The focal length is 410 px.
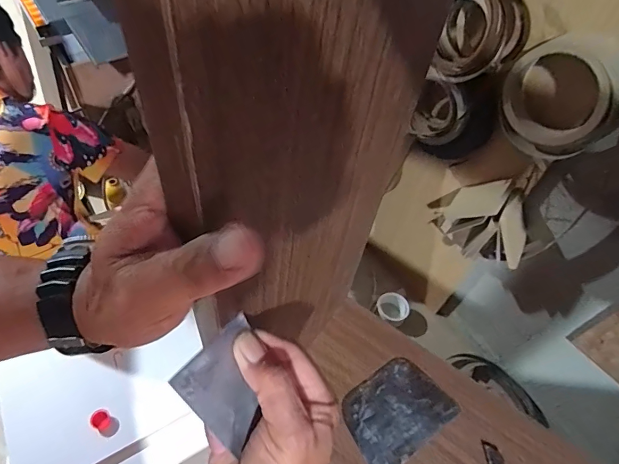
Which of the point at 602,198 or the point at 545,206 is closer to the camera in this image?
the point at 602,198

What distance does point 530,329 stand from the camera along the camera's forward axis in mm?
1246

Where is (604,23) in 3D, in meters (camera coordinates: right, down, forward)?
(0.534, -0.380, 0.790)

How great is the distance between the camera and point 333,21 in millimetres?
169

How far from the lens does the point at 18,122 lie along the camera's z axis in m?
0.822

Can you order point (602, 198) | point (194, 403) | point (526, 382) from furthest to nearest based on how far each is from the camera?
1. point (526, 382)
2. point (602, 198)
3. point (194, 403)

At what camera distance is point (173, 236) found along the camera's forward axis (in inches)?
6.96

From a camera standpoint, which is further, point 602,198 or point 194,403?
point 602,198

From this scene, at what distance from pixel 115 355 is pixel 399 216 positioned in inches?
38.83

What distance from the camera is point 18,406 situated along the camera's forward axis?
99.5 centimetres

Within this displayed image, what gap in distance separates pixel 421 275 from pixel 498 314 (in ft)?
0.909

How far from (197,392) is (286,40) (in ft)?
0.635

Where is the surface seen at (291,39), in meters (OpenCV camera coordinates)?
(-0.007, -0.071, 0.150)

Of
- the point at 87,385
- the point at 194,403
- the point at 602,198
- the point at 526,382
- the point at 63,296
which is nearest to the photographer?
the point at 63,296

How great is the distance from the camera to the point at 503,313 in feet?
4.299

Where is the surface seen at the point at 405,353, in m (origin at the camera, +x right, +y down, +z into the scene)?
(0.131, 0.168, 0.577)

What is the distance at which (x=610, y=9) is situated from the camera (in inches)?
30.68

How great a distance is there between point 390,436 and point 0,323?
0.448m

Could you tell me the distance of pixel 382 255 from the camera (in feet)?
5.103

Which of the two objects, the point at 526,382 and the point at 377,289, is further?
the point at 377,289

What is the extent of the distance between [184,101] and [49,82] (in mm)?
1570

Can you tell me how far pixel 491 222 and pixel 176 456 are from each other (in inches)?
37.70

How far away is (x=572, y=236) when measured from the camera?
102.2cm
